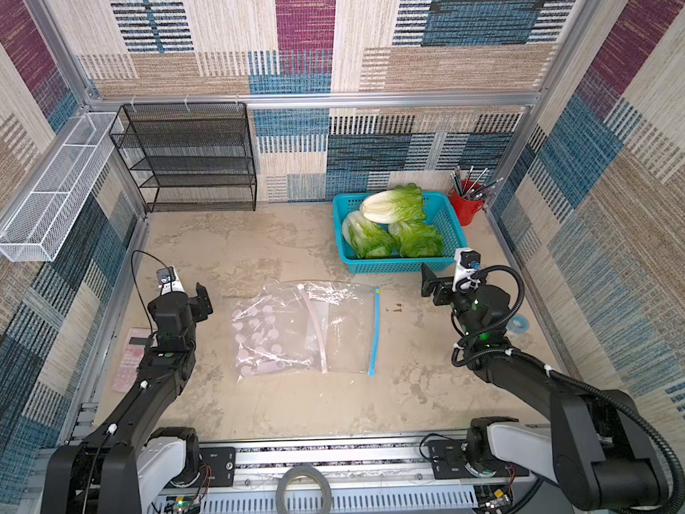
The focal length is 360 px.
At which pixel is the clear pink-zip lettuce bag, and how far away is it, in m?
(283, 327), 0.930 m
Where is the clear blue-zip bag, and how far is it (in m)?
(344, 318), 0.955 m
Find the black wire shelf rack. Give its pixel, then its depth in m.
(187, 156), 1.113 m
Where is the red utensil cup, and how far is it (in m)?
(464, 204), 1.100 m
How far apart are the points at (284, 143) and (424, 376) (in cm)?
74.4
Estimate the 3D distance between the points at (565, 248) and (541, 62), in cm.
47.3
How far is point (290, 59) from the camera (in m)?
0.885
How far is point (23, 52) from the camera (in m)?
0.746
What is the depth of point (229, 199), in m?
1.244
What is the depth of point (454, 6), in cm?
80.2
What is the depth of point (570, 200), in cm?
88.5
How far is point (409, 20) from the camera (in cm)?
82.3
